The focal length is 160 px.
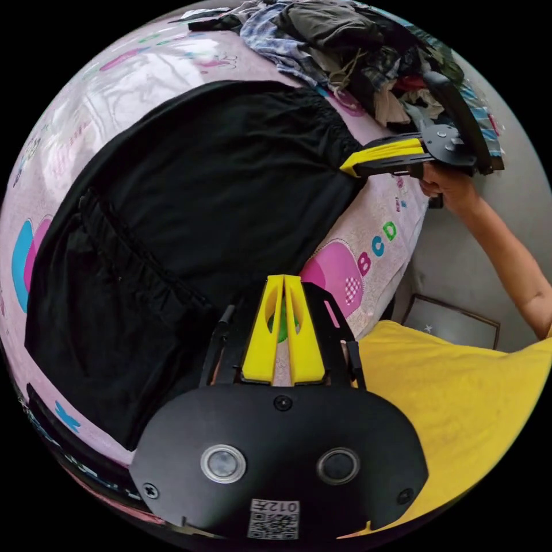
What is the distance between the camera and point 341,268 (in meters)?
0.300

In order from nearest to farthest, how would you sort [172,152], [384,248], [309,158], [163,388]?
[172,152], [163,388], [309,158], [384,248]

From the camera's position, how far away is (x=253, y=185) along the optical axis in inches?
7.96

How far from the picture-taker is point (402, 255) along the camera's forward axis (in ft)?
1.340

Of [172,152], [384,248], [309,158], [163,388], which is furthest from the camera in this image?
[384,248]

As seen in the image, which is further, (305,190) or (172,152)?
(305,190)

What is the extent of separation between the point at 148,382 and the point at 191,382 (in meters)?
0.070

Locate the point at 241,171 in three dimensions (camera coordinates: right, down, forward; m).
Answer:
(-0.050, -0.150, 0.191)

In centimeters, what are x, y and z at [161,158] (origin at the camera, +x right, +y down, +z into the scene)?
(-15.0, -15.6, 13.9)

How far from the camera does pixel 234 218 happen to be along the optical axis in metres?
0.197

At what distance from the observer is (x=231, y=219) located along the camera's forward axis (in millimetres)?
196

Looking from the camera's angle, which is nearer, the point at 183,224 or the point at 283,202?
the point at 183,224

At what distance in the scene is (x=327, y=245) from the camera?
28.3 cm

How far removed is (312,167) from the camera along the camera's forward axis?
23.5 cm

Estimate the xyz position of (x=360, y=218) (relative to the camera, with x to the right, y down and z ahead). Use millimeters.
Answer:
(192, -145, 334)

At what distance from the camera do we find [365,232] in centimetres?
34.4

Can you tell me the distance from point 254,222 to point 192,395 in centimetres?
20.3

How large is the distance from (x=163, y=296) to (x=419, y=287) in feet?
11.818

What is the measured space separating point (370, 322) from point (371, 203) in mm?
308

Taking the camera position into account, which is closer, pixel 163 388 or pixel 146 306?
pixel 146 306

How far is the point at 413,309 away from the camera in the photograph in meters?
2.464

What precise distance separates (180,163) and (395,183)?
2.068 ft

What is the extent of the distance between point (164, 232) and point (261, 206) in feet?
0.432
